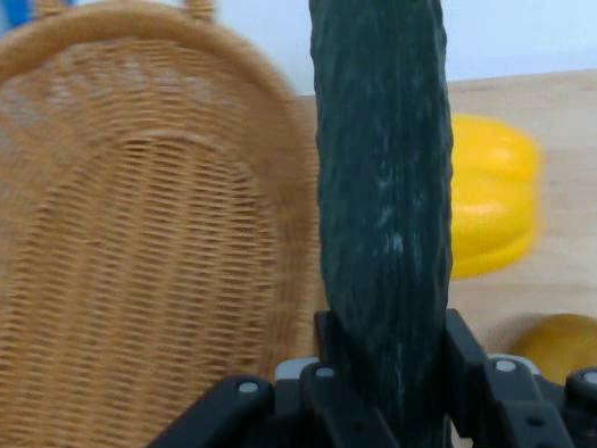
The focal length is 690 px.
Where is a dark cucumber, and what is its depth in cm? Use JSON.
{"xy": [382, 205], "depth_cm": 16.4}
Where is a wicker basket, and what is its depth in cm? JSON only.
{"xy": [107, 296], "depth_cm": 41.1}
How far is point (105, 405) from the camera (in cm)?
39.6
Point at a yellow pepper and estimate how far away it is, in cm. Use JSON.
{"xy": [491, 193], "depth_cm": 31.9}
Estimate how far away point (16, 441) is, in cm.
40.4
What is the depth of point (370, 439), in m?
0.114
